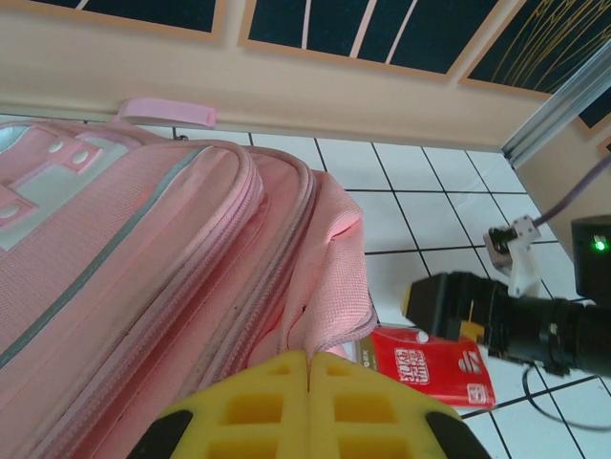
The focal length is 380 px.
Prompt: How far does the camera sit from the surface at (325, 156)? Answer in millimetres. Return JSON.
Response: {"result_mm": 548}

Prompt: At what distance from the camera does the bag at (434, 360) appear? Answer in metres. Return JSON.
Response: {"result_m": 0.409}

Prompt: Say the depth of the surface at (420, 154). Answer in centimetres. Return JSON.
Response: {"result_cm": 62.8}

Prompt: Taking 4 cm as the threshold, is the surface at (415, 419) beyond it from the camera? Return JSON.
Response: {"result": true}

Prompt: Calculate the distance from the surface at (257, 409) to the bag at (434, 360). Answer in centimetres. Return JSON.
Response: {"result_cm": 38.3}

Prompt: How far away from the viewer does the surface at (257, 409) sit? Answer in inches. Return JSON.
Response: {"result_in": 2.9}

